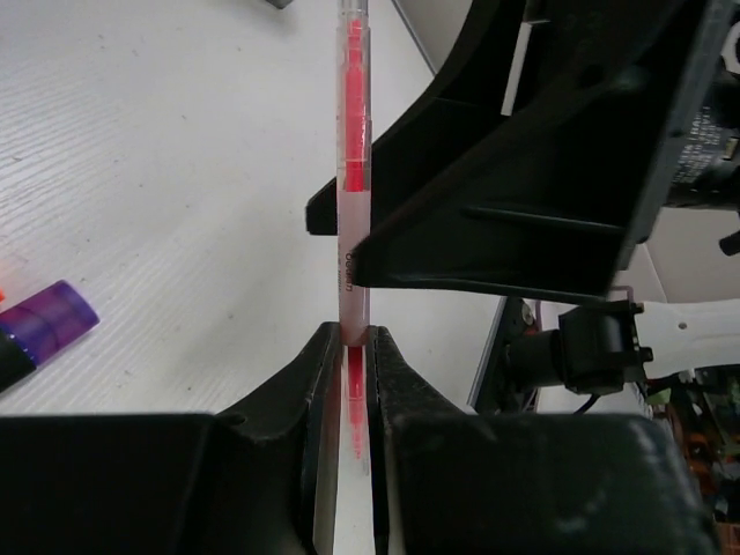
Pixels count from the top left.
point (79, 245) depth (from camera) (millimeters)	224
depth to point (618, 437) (millimeters)	33
point (327, 526) or point (620, 234) nearer camera	point (327, 526)
point (125, 207) depth beyond point (474, 109) (millimeters)	77
point (127, 335) range from camera (millimeters)	231
est. distance point (620, 234) to point (327, 526) (millimeters)	112
